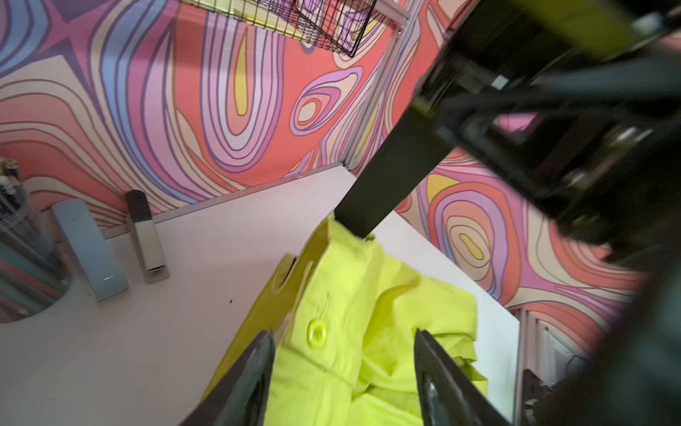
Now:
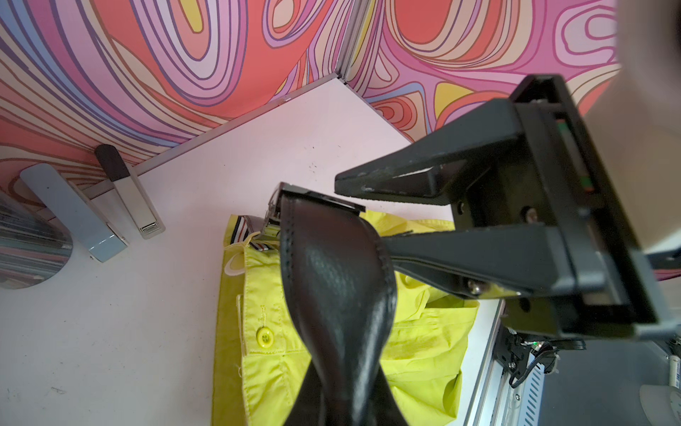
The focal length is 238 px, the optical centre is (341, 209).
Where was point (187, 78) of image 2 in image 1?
[222, 148]
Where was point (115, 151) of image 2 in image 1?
[144, 197]
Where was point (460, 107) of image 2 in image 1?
[449, 194]
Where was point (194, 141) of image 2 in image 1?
[212, 201]
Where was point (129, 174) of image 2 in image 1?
[151, 218]
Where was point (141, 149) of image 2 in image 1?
[164, 201]
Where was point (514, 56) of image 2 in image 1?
hidden
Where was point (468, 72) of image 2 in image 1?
[454, 167]
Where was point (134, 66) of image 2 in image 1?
[185, 132]
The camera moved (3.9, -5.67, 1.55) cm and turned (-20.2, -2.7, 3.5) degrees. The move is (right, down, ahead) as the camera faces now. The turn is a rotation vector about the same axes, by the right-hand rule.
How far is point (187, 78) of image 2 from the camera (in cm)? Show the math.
In image 1: (222, 148)
Lens distortion: small, but non-square pixels can throw off triangulation
Estimated depth ≈ 44.2 cm
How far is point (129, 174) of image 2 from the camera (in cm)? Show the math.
In image 1: (151, 218)
Lens distortion: small
With the camera's turn undone = (151, 218) rotated by (20.2, 2.7, -3.5) degrees = (160, 145)
Disparity in x = 160 − 129 = 31 px
Pixels from centre = 160 − 341 = -181 px
Depth = (focal length × move right − pixels from centre × move ahead) / disparity = (238 × 3.9 − (-181) × 1.55) / 31 = (928.2 − (-280.55)) / 31 = 1208.75 / 31 = 39.0 cm
